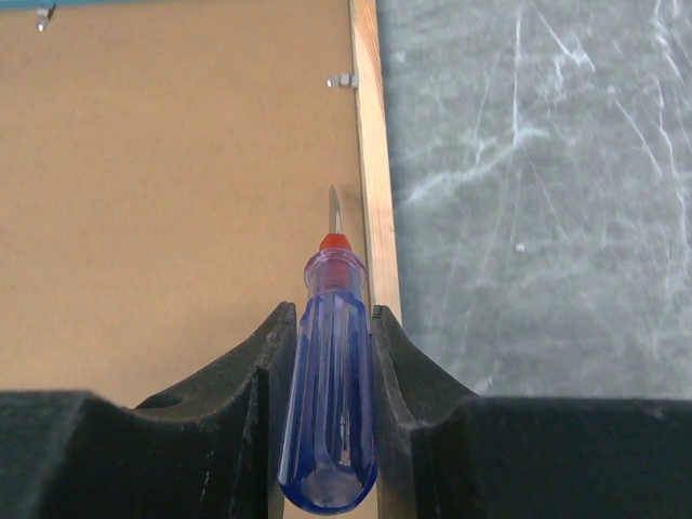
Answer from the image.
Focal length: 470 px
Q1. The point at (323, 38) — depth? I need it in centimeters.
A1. Around 31.1 cm.

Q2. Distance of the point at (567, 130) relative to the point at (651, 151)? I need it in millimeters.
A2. Around 54 mm.

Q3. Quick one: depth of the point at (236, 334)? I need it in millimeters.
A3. Around 264 mm.

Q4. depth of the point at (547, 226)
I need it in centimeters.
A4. Around 28.0 cm.

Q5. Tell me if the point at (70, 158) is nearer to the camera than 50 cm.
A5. Yes.

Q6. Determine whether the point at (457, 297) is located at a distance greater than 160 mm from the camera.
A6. Yes.

